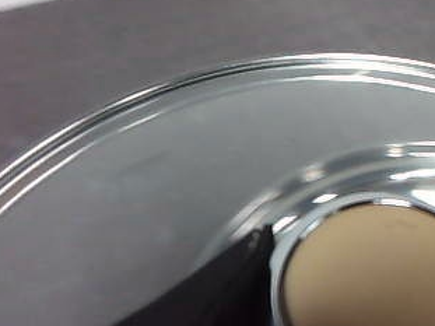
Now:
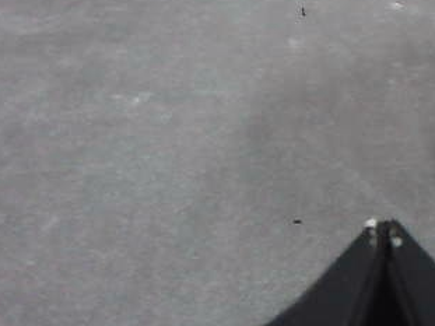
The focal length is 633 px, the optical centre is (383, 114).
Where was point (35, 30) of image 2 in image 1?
out of view
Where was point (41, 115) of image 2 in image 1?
out of view
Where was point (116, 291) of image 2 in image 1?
out of view
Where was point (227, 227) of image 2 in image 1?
out of view
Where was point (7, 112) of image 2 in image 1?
out of view
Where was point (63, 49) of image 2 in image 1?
out of view
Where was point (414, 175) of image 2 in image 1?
out of view
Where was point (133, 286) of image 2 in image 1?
out of view
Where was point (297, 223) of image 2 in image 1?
out of view
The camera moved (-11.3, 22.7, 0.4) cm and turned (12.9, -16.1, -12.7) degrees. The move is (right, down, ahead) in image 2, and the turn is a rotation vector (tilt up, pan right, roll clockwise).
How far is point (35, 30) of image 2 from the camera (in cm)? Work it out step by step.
Match in image 1: out of view, so can't triangulate
Estimated depth ≈ 46.5 cm
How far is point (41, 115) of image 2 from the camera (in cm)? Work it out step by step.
Match in image 1: out of view, so can't triangulate
Estimated depth ≈ 37.3 cm
